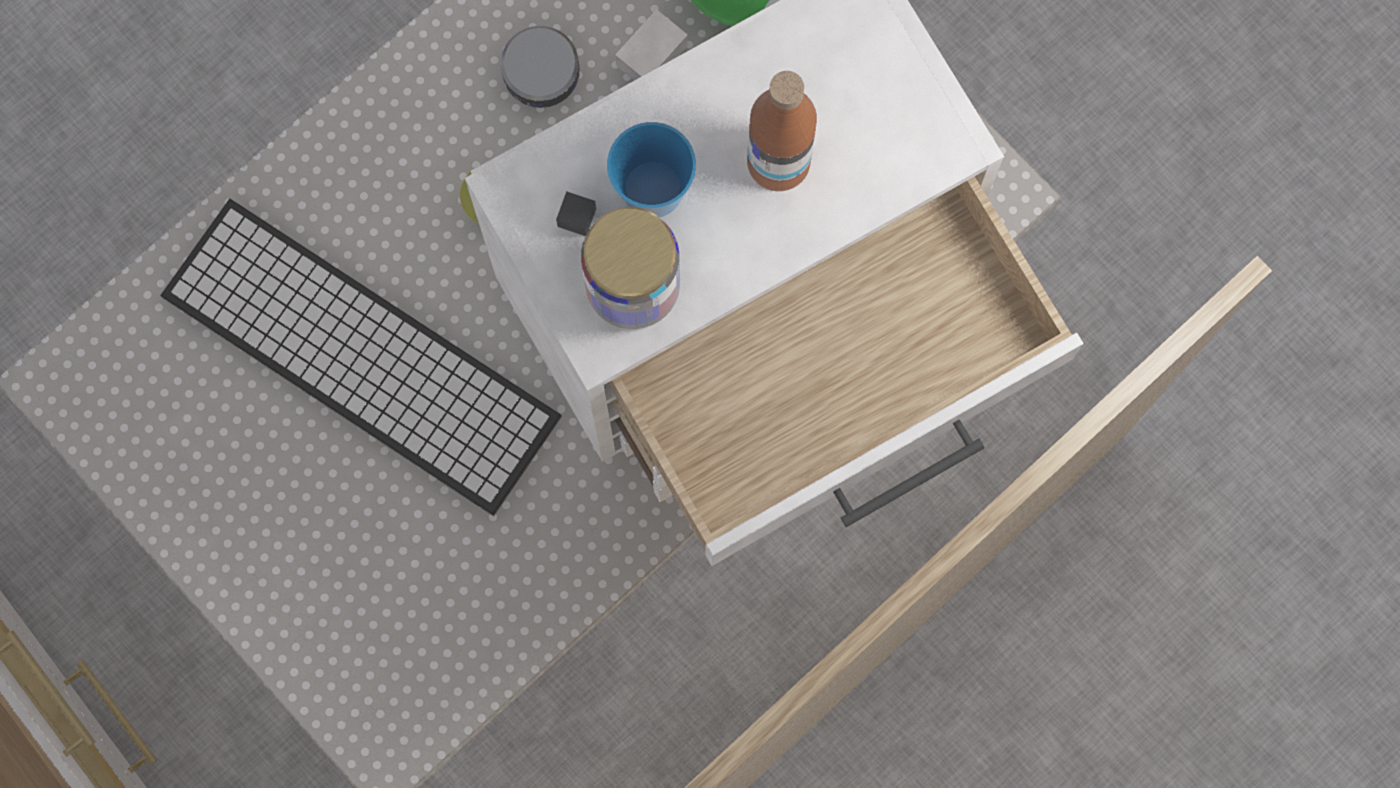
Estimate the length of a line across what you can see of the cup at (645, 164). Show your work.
Real size ~ 8.6 cm
Edges: (609, 151), (692, 181)
Size in pixels = sqrt((692 - 609)**2 + (181 - 151)**2) = 88 px
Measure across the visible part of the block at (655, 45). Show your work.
Real size ~ 7.5 cm
Edges: (629, 75), (674, 24)
Size in pixels = sqrt((674 - 629)**2 + (75 - 24)**2) = 68 px
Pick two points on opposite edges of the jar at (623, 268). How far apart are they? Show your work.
Real size ~ 8.6 cm
Edges: (582, 268), (679, 268)
Size in pixels = 679 - 582 = 97 px
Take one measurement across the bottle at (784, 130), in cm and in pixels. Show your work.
Real size ~ 5.7 cm
Edges: (749, 127), (814, 134)
Size in pixels = sqrt((814 - 749)**2 + (134 - 127)**2) = 65 px
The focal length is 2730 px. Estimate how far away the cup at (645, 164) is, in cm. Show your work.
Depth = focal length * real size / size in pixels = 2730 * 8.6 / 88 = 266.8 cm
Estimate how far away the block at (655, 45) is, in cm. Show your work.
Depth = focal length * real size / size in pixels = 2730 * 7.5 / 68 = 301.1 cm
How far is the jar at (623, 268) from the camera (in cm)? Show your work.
Depth = focal length * real size / size in pixels = 2730 * 8.6 / 97 = 242.0 cm
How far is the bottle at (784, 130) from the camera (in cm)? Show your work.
Depth = focal length * real size / size in pixels = 2730 * 5.7 / 65 = 239.4 cm
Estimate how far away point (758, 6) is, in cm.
300.8
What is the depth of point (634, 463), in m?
2.92
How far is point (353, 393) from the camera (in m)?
2.92
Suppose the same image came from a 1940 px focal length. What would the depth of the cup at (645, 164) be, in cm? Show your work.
Depth = focal length * real size / size in pixels = 1940 * 8.6 / 88 = 189.6 cm
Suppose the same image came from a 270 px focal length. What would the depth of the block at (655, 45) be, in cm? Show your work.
Depth = focal length * real size / size in pixels = 270 * 7.5 / 68 = 29.8 cm
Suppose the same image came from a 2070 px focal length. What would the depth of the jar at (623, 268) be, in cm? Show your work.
Depth = focal length * real size / size in pixels = 2070 * 8.6 / 97 = 183.5 cm
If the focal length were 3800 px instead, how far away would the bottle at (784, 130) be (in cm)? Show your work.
Depth = focal length * real size / size in pixels = 3800 * 5.7 / 65 = 333.2 cm
